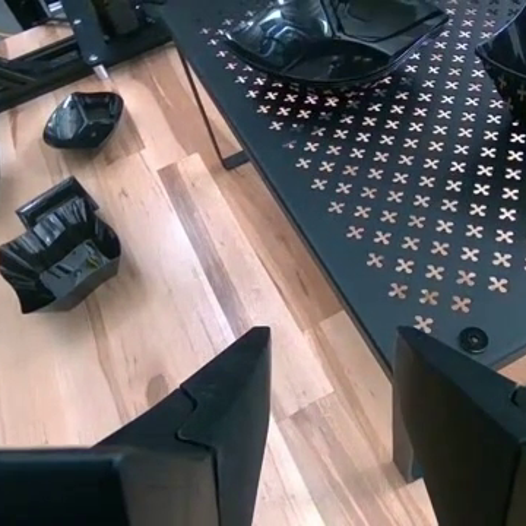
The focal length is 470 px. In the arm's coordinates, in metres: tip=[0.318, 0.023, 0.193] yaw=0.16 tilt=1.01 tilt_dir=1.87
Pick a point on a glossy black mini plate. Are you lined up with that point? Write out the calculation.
Glossy black mini plate: pixel (322, 43)
Going straight down, the gripper lands at: (391, 500)
Gap right in the image ≈ -0.003 m
Gap up in the image ≈ 0.184 m
Image right, in the arm's axes = (cos(yaw), sin(yaw)) = (cos(0.16), sin(0.16)) = (0.987, 0.159)
Image up, in the arm's axes = (-sin(yaw), cos(yaw)) = (-0.159, 0.987)
Move = gap right × image right + gap up × image up = -0.003 × (0.987, 0.159) + 0.184 × (-0.159, 0.987) = (-0.032, 0.181) m
Goal = tip + move = (0.318, 0.023) + (-0.032, 0.181) = (0.286, 0.204) m
Distance to move = √((-0.032)² + 0.181²) = 0.184 m
Lined up (within 0.02 m)? 0.184 ≥ 0.02, so no
